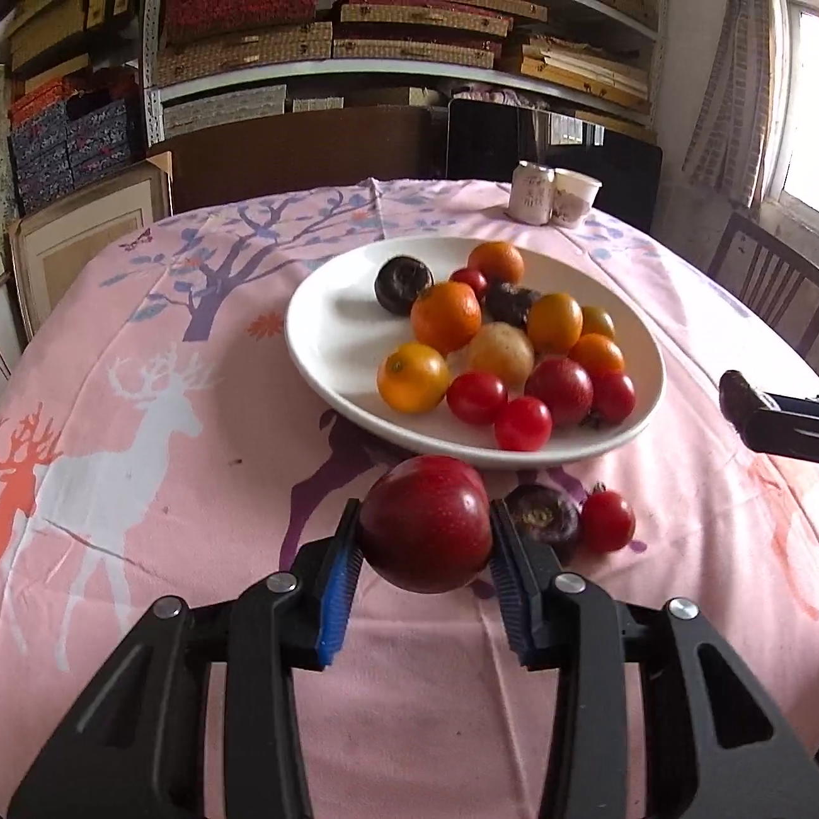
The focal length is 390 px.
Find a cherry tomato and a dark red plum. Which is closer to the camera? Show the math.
Cherry tomato: at (608, 521), depth ≈ 15.6 cm
Dark red plum: at (427, 536), depth ≈ 9.3 cm
Compare the depths: 9.3 < 15.6
Answer: dark red plum
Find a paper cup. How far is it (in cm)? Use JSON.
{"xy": [575, 197], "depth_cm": 47.8}
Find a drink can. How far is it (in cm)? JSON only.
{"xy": [531, 193], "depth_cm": 47.6}
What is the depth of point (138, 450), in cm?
18.4
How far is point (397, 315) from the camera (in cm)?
28.1
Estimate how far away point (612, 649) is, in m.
0.054
